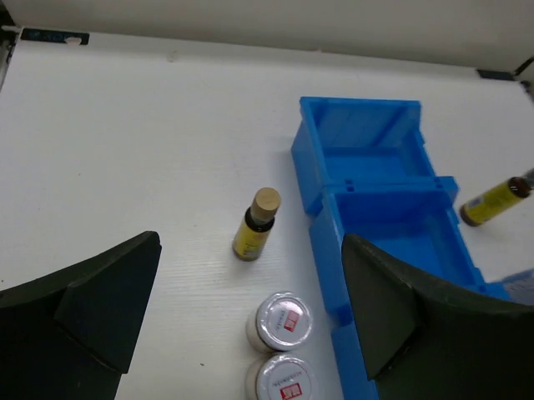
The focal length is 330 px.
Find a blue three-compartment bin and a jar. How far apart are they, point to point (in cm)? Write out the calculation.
Blue three-compartment bin: pixel (370, 183), depth ≈ 42.9 cm
Jar: pixel (279, 327), depth ≈ 34.2 cm
Gap across the image ≈ 19.9 cm
Depth gap = 42.9 - 34.2 = 8.7 cm
Straight-line distance = √(gap across the image² + depth gap²) = √(19.9² + 8.7²) = 21.7 cm
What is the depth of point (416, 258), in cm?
51.9
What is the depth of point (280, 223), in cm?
50.3
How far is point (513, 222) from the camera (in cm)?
58.7
